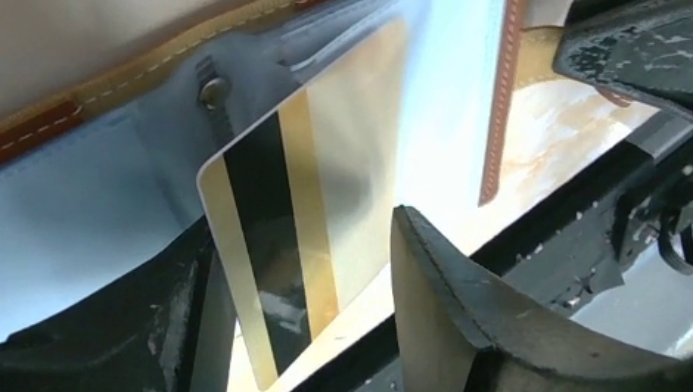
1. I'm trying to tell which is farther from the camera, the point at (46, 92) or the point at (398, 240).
point at (398, 240)
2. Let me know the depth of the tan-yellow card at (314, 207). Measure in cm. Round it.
14
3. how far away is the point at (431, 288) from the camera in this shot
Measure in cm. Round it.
10
